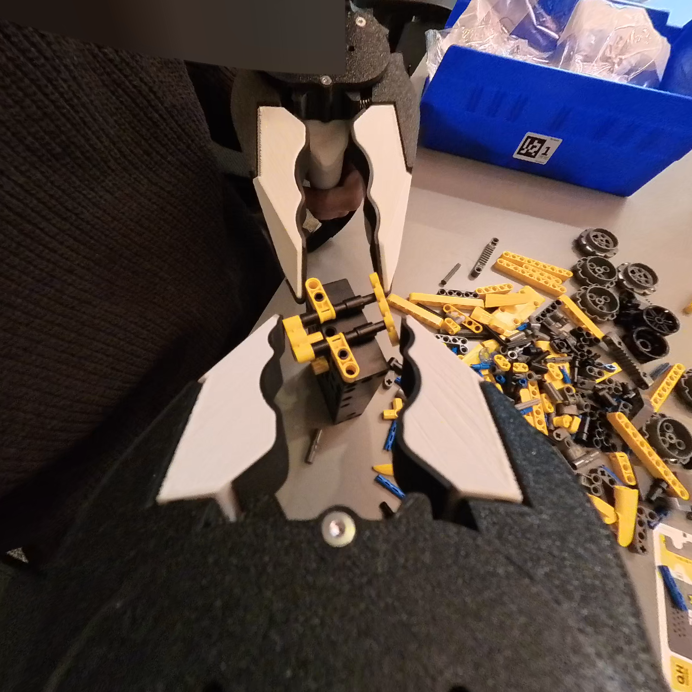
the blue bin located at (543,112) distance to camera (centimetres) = 30.8
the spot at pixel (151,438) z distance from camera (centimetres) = 7.3
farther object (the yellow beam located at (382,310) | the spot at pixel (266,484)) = yellow beam located at (382,310)
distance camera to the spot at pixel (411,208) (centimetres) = 33.2
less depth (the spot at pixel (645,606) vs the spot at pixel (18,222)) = spot at pixel (18,222)
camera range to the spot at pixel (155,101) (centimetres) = 17.3
